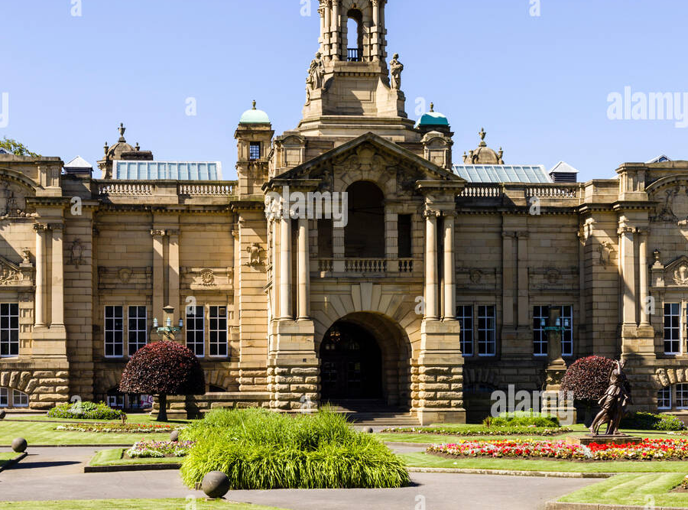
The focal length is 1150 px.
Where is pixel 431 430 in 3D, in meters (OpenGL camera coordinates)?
(3.47, -6.95, -45.75)

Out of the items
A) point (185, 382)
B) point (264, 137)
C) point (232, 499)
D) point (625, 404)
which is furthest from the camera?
point (264, 137)

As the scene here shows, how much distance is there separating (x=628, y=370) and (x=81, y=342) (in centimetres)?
2638

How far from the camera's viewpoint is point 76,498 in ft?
78.4

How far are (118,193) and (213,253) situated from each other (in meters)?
5.54

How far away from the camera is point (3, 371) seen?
52.6 meters

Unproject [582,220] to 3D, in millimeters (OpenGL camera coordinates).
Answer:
(11992, 1731, -57970)

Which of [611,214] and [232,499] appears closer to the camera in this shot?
[232,499]

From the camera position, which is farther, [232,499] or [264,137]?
[264,137]

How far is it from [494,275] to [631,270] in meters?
6.62

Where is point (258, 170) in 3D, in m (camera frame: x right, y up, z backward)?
(-4.22, 4.16, -56.04)

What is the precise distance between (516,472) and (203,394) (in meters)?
21.5

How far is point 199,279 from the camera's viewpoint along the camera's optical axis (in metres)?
56.3

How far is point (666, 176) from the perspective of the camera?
187ft

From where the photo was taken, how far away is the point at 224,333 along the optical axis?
56.5m

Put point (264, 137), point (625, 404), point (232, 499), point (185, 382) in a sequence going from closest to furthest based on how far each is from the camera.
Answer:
point (232, 499) < point (625, 404) < point (185, 382) < point (264, 137)

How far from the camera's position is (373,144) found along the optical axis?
51.8m

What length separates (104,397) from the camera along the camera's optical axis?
55.1 m

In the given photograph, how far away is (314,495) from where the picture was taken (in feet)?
83.2

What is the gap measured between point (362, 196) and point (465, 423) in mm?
12701

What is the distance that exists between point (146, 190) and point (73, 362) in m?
9.22

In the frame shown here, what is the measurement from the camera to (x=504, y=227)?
5737 centimetres
